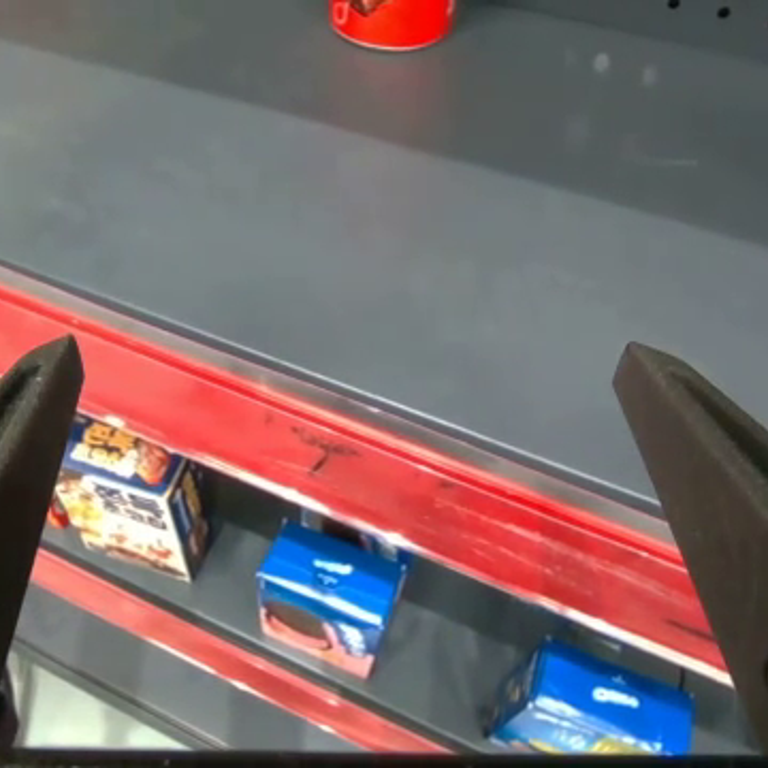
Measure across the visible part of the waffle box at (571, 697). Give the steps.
Physical size ≈ 11.9 cm
Edges: (502, 692), (692, 708)
Apparent size = sqrt((692 - 502)^2 + (708 - 692)^2) = 191 px
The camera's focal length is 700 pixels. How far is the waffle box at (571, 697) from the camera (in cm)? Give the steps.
Distance from the camera = focal length * physical size / apparent size = 700 * 11.9 / 191 = 43.6 cm
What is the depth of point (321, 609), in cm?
51.1
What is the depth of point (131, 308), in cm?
27.9
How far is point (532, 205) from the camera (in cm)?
32.1
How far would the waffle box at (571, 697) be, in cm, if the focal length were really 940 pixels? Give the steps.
Distance from the camera = focal length * physical size / apparent size = 940 * 11.9 / 191 = 58.6 cm
